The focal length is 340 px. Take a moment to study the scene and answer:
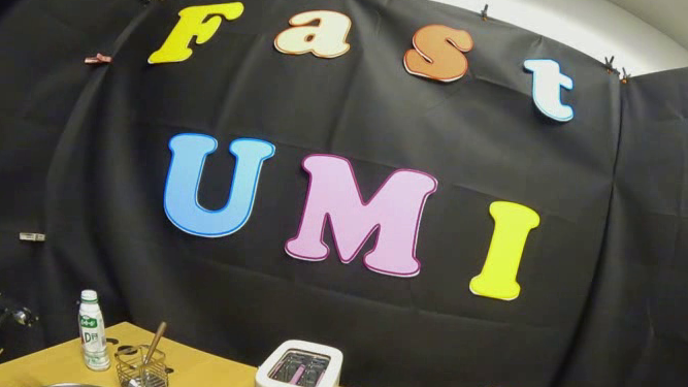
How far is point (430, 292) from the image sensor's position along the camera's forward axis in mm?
858

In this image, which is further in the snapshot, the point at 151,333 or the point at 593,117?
the point at 593,117

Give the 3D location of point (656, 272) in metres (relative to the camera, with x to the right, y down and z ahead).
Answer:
(0.920, 0.221, 0.640)

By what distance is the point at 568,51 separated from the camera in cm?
107.8

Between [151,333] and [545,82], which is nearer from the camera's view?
[151,333]

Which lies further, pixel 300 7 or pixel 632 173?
pixel 300 7

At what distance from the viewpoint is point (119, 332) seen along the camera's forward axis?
0.742 metres

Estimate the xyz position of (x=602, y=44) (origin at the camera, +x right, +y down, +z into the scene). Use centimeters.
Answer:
(126.9, -98.5, 119.6)

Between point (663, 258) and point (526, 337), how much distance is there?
534 mm

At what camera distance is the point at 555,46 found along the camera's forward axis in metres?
1.080

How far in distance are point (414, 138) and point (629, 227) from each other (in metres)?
0.794

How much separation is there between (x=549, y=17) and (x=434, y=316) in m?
1.695

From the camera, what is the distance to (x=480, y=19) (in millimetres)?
1110

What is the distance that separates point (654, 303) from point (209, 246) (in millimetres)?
1332

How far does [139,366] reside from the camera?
47.6 centimetres

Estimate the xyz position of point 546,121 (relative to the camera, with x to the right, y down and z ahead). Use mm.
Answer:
(670, -312, 974)

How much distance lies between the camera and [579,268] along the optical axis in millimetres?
854

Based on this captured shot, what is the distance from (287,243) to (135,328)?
585mm

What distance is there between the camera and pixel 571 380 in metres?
0.723

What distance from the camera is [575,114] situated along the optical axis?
38.78 inches

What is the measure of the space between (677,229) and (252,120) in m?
1.358
